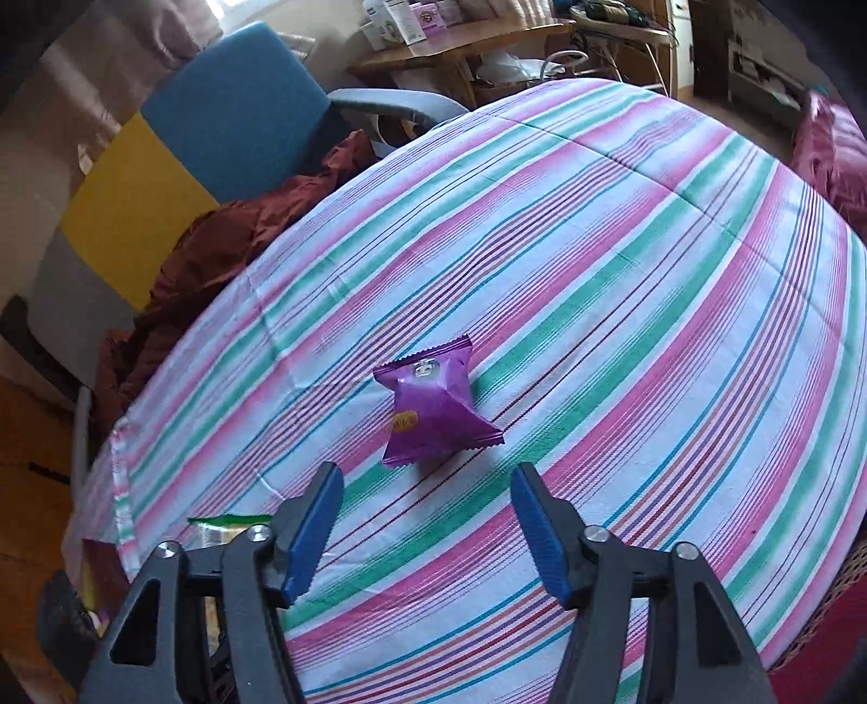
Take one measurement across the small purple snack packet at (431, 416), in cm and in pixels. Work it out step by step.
Physical size ≈ 5.6 cm
Opposite edges: (410, 355), (445, 456)
Size in the image = √((445 − 410)² + (456 − 355)²) = 107 px
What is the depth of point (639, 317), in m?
0.159
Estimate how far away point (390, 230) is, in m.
0.258
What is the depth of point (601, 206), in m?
0.195
